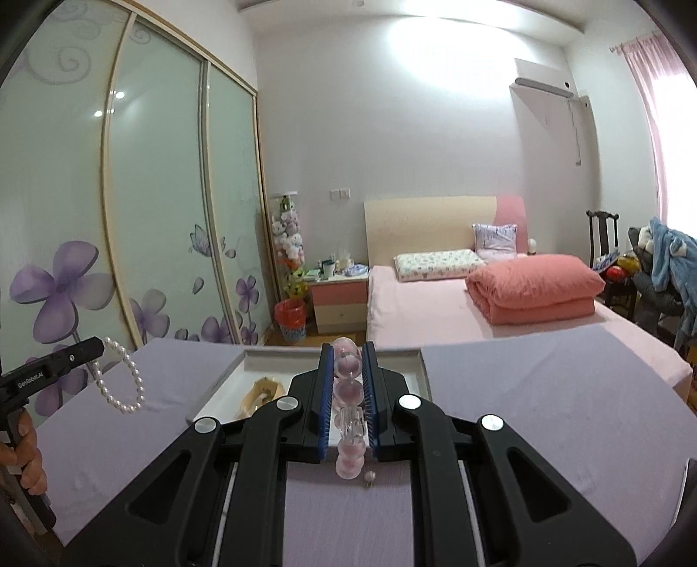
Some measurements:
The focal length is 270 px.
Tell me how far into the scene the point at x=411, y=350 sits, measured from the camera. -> 0.432 meters, roughly.
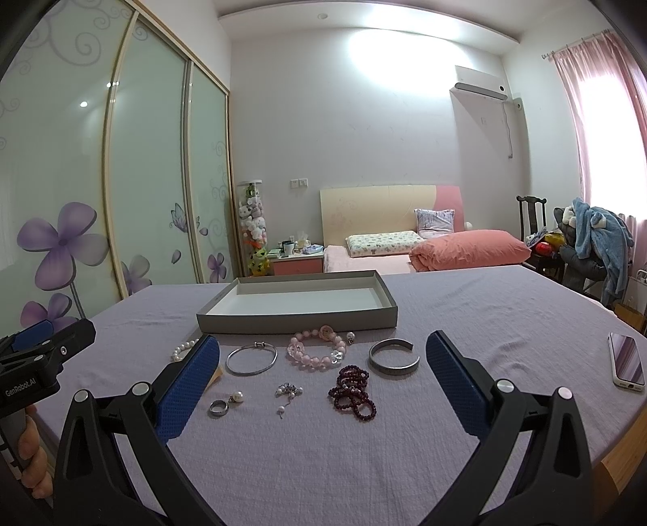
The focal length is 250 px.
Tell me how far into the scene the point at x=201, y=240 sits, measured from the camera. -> 1.714 meters, roughly.
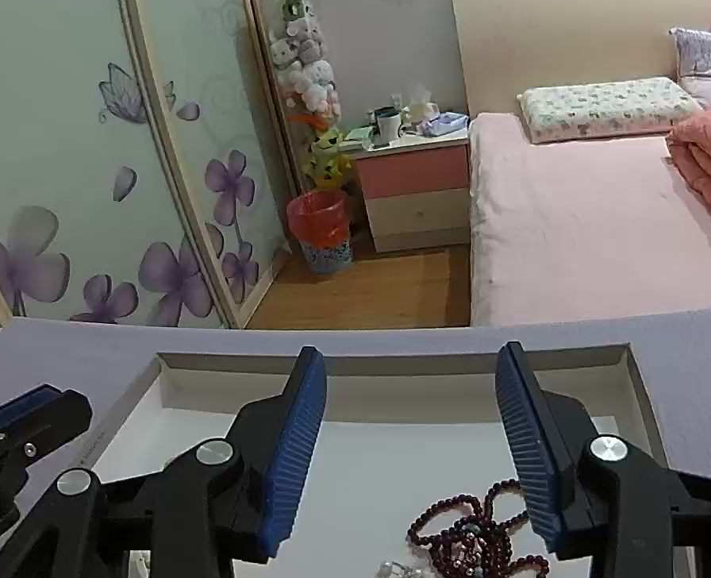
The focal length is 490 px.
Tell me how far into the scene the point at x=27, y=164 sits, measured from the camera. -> 0.937 meters, roughly.
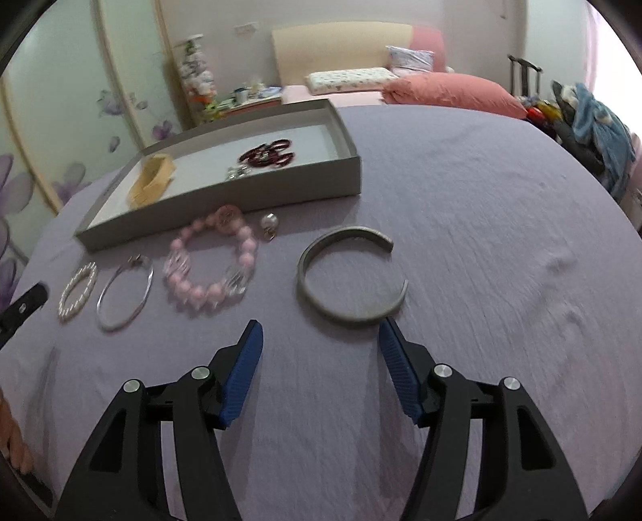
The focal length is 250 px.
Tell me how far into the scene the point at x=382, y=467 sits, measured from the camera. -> 0.080 meters, roughly.
